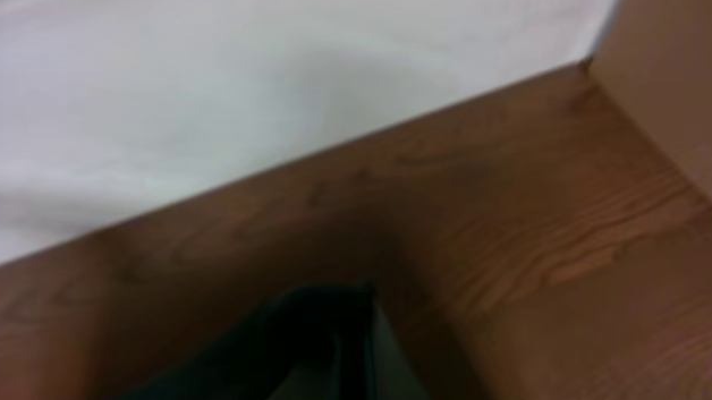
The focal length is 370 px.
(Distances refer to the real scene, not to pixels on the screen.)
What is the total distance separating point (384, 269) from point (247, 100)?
12.22 inches

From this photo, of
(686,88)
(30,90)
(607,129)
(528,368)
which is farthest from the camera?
(607,129)

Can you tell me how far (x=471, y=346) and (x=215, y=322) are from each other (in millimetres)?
365

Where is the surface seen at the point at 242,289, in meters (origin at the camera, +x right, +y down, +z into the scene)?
(-0.175, 0.137, 0.563)

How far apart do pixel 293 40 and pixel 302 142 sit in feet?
0.646

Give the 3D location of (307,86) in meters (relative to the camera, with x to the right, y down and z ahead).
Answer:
(-0.068, -0.161, 0.520)

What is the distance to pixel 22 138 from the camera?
44.3 centimetres

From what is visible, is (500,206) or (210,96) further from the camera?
(500,206)

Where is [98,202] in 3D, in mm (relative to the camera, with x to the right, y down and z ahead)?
(-412, 3, 581)

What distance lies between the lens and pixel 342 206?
0.607 m

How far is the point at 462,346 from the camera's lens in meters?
0.486

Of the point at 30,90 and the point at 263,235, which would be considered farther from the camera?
the point at 263,235

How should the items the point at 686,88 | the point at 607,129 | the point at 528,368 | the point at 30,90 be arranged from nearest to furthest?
1. the point at 30,90
2. the point at 528,368
3. the point at 686,88
4. the point at 607,129

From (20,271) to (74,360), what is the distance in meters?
0.216

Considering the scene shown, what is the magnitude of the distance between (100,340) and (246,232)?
10.60 inches

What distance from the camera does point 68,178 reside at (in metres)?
0.520

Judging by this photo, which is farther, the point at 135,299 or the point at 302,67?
the point at 135,299

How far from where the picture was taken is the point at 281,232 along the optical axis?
59.9 centimetres

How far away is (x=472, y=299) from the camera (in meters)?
0.511

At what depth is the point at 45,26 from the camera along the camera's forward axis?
1.149ft

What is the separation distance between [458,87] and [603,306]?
0.397 meters

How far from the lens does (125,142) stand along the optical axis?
49.7cm

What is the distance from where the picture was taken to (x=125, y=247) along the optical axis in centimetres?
62.4
